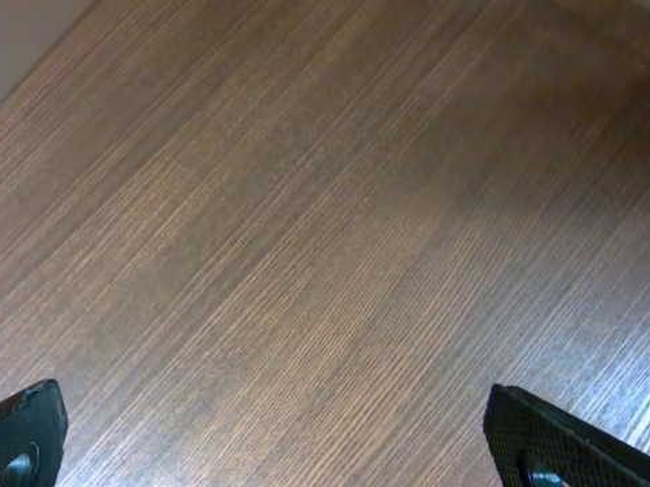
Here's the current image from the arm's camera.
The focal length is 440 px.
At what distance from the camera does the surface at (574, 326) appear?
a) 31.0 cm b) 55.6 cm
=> a
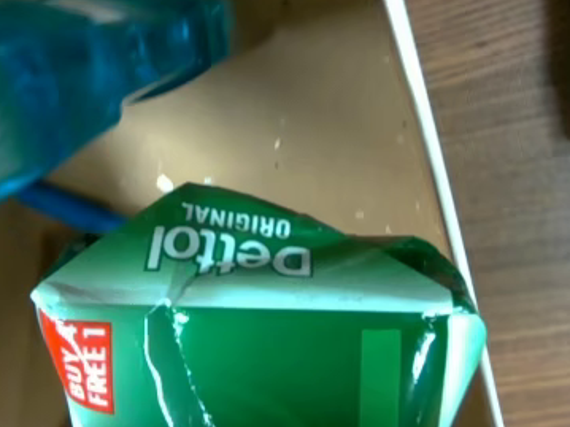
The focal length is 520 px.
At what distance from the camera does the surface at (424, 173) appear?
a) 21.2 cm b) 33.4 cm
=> a
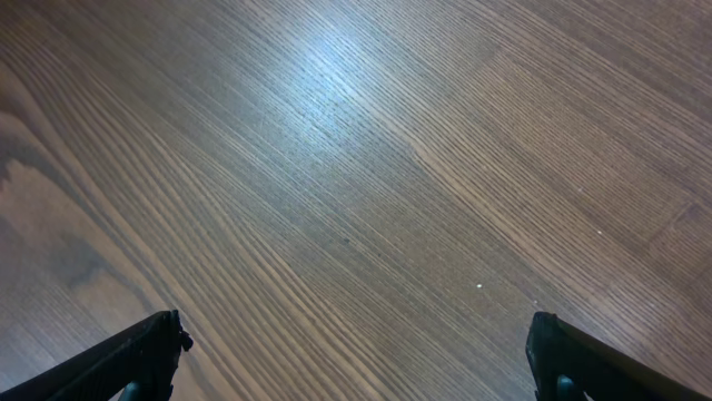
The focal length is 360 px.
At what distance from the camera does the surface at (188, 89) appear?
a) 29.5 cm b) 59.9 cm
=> a
